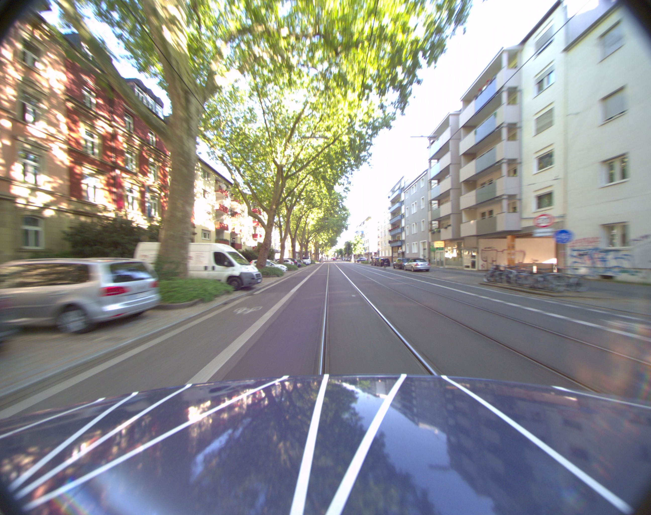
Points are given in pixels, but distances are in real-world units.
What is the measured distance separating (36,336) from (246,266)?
7.55 meters

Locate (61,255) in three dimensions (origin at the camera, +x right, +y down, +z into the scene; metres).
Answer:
(-16.03, -0.27, 13.84)

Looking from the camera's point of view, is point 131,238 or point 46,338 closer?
point 46,338

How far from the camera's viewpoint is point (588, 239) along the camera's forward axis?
13092 millimetres

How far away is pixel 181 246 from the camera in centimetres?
894

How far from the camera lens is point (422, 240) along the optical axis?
36.8 metres

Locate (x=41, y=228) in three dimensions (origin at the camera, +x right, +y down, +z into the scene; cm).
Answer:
(-1709, -187, 1368)

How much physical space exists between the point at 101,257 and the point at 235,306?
13.6 m

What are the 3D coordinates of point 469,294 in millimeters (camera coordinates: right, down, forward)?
(6495, 1554, 10382)

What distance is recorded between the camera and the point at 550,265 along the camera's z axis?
19.0 meters

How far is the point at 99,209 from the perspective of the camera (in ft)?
49.4

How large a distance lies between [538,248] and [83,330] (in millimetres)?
31997

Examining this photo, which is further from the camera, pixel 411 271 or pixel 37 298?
pixel 411 271

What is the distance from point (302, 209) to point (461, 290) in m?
33.9

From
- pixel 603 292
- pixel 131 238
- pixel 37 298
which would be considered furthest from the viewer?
pixel 131 238

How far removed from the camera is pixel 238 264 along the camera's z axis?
1143 centimetres

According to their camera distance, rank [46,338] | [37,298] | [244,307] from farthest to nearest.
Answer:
[244,307], [46,338], [37,298]

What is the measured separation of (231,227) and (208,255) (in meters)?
30.8

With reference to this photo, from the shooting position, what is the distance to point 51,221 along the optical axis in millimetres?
14057

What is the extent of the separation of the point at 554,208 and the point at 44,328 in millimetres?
24017

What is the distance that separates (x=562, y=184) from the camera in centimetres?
1465

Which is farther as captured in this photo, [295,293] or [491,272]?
[491,272]

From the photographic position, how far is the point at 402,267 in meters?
28.9
